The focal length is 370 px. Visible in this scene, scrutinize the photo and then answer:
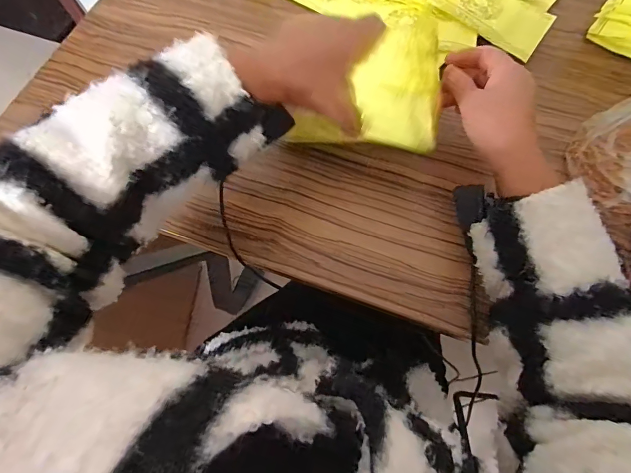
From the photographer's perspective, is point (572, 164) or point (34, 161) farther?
point (572, 164)

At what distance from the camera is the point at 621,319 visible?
27.0 centimetres

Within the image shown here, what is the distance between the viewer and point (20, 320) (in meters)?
0.227

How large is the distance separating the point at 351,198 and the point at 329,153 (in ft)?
0.190

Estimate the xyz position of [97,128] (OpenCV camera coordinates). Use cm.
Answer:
(-14.8, -7.5, 25.9)

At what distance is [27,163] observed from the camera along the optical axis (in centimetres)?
24.7

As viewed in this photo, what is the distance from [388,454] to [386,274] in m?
0.246

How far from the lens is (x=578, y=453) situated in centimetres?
24.1

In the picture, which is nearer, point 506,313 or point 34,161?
point 34,161

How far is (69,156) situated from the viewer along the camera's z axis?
255 mm

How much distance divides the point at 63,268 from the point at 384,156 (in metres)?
0.316

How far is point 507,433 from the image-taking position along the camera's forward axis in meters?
0.295

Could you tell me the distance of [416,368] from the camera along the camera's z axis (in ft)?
1.493

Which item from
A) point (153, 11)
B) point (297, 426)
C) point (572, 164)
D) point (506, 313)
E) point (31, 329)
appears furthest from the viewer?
point (153, 11)

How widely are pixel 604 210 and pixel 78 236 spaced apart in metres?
0.482

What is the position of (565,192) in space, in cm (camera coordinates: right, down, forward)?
(20.4, -3.6, 28.9)

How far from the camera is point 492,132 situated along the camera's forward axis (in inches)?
12.23

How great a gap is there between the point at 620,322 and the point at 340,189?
0.908ft

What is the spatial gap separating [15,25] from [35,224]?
92.19 inches

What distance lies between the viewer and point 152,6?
522 millimetres

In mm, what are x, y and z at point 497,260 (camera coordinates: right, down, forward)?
(157, 20, 310)

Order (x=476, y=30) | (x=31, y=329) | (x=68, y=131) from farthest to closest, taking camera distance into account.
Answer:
(x=476, y=30), (x=68, y=131), (x=31, y=329)

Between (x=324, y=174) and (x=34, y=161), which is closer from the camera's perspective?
(x=34, y=161)
